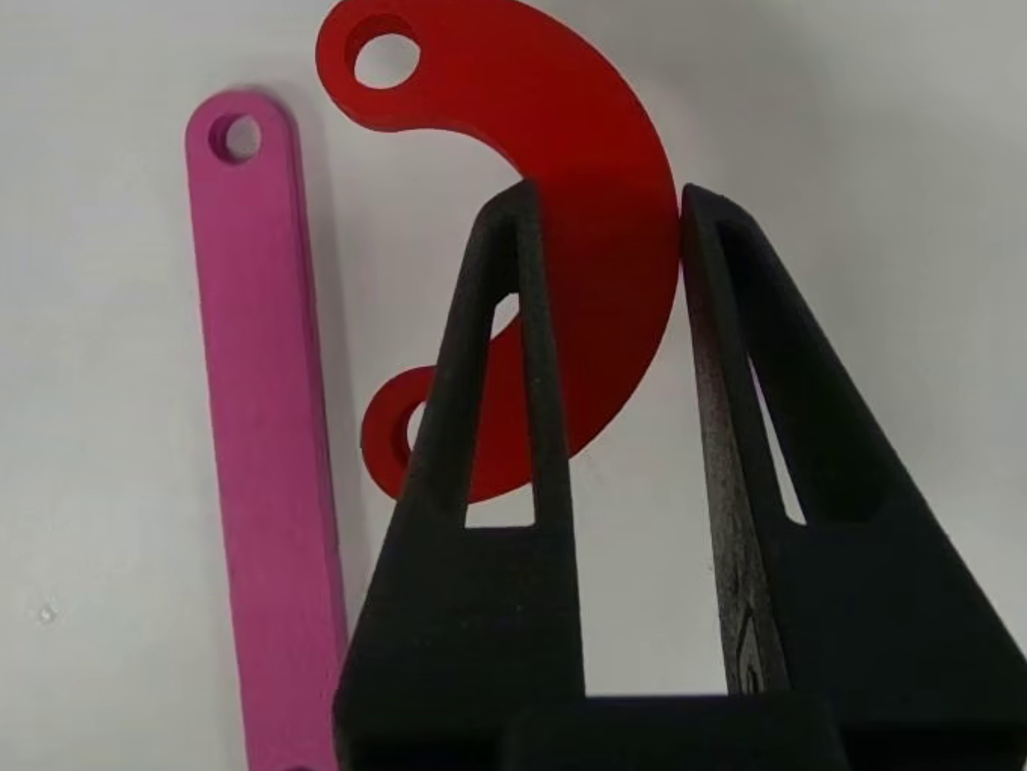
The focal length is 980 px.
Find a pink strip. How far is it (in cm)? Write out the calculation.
Pixel: (249, 201)
Endpoints: (214, 443), (324, 432)
Apparent span = sqrt((324 - 214)^2 + (443 - 432)^2) = 111 px
Actual span ≈ 2.0 cm
Distance from the camera = focal length * actual span / apparent span = 980 * 2.0 / 111 = 17.7 cm
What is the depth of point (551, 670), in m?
0.069
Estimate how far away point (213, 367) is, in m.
0.171
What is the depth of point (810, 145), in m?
0.174
